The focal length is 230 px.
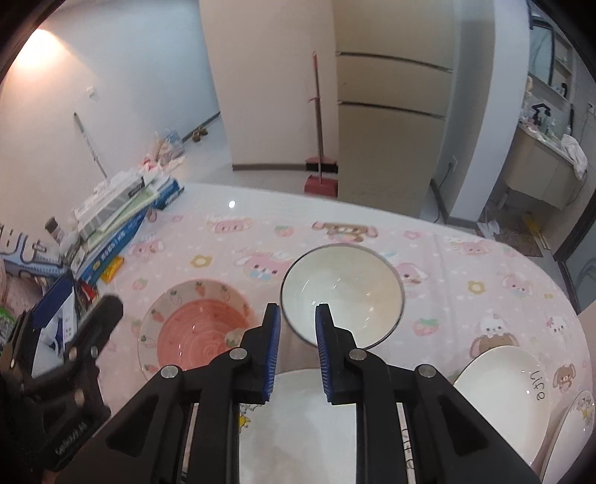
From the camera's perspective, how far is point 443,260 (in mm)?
290

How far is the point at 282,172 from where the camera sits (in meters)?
1.78

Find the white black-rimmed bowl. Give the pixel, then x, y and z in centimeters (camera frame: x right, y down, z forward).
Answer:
(340, 294), at (4.7, 4.7, 24.6)

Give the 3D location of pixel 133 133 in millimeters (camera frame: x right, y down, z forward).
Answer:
(-1764, -1265, 1743)

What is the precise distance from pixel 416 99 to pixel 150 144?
262.1cm

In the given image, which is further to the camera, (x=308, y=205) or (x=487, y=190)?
(x=487, y=190)

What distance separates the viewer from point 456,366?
19.4 cm

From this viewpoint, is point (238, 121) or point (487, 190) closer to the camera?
point (487, 190)

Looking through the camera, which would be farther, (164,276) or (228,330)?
(164,276)

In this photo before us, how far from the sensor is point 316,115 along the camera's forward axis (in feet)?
3.82

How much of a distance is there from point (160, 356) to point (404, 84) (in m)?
1.15

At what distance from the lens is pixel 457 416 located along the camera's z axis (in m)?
0.04

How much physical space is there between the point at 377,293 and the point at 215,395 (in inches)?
7.97

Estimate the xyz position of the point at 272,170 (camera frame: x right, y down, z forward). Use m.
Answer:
(-0.209, -0.668, 1.815)

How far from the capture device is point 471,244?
304 millimetres

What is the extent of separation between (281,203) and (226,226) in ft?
0.34

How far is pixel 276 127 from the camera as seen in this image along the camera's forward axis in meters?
1.44

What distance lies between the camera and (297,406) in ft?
0.59
